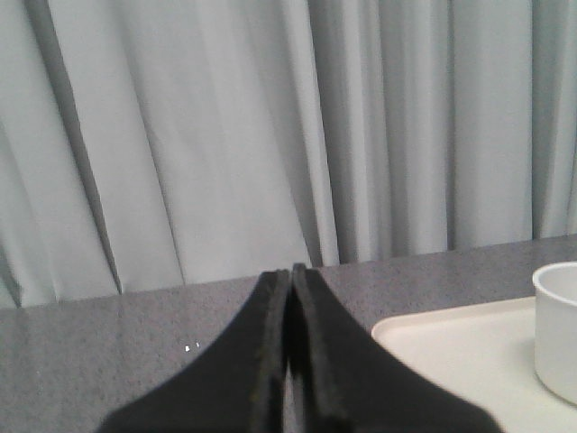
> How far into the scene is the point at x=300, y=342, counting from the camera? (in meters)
Maybe 0.094 m.
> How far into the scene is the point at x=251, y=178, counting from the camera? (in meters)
Maybe 0.628 m.
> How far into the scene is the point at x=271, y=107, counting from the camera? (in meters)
Maybe 0.625 m.
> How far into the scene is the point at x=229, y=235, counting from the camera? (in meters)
Maybe 0.647 m.
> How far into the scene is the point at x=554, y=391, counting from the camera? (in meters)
Maybe 0.341 m.
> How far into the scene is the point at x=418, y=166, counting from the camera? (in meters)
Maybe 0.663 m.
